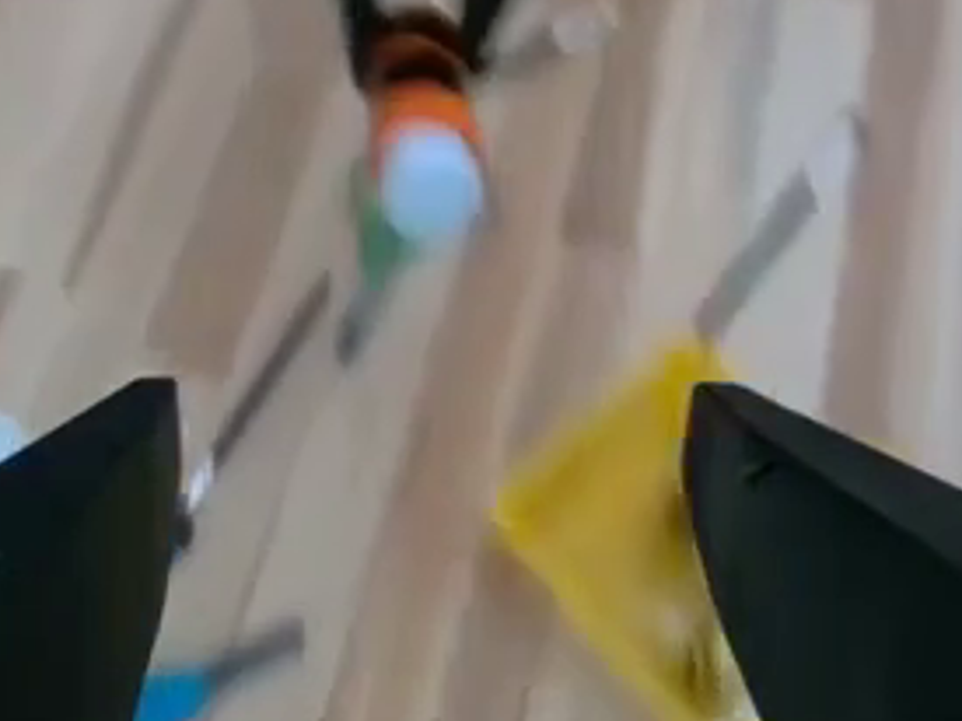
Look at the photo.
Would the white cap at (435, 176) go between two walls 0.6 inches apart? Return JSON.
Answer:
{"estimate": false}
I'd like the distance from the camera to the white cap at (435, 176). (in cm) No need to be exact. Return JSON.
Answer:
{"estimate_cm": 32}
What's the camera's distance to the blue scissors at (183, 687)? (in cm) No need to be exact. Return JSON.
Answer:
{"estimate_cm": 47}
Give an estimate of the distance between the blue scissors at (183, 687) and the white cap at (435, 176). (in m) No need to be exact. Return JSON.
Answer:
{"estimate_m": 0.27}
